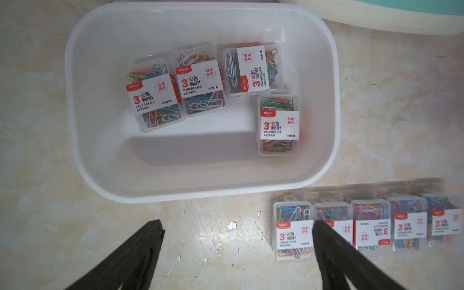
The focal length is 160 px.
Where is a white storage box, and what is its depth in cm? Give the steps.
Position in the image: (75, 105)
Edge pixels: (67, 107), (339, 88)
Apparent size = √((339 − 67)² + (107 − 88)²) = 273 px
Physical size ≈ 24.5 cm
Distance = focal length × physical size / apparent size = 160 × 24.5 / 273 = 14.4 cm
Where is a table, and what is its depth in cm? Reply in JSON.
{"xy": [217, 251], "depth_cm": 21.9}
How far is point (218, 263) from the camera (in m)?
0.220
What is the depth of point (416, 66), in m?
0.236
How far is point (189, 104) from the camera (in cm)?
18.3
